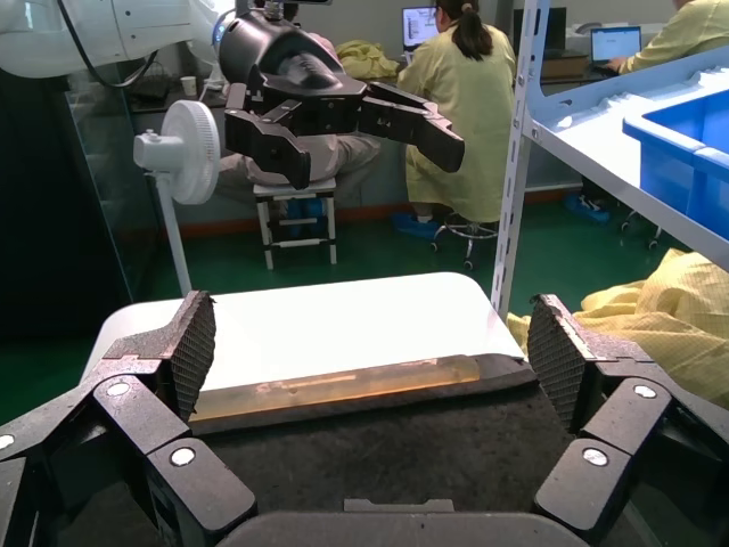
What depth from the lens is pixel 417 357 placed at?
0.66m

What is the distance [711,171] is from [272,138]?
0.949 feet

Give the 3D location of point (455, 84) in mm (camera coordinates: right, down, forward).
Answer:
(393, -824, 2192)

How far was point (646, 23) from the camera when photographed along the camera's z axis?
317.6cm

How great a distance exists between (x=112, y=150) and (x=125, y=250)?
15.63 inches

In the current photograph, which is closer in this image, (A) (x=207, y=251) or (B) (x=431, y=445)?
(B) (x=431, y=445)

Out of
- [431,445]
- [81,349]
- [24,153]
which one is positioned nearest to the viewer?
[431,445]

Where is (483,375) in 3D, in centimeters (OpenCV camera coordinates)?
(14.2, 12.2, 59.8)

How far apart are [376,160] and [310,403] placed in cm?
224.0

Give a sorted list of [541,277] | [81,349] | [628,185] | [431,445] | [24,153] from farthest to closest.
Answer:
[541,277] → [81,349] → [24,153] → [431,445] → [628,185]

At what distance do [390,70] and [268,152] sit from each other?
2.73 m

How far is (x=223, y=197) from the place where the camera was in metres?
2.66

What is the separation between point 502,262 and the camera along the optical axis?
0.74 metres

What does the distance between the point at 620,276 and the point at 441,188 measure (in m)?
0.91

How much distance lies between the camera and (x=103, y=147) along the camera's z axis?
6.020 feet

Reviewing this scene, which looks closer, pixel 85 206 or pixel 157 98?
pixel 85 206

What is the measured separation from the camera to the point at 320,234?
253.0 centimetres

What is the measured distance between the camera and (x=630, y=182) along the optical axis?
43.8 cm

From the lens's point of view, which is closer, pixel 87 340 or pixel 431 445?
pixel 431 445

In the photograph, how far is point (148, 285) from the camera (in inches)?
89.56

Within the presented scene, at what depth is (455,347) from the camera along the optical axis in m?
0.68

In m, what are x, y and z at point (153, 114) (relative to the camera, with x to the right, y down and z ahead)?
(-1.035, -0.778, 2.391)

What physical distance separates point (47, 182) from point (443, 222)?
1.75 m
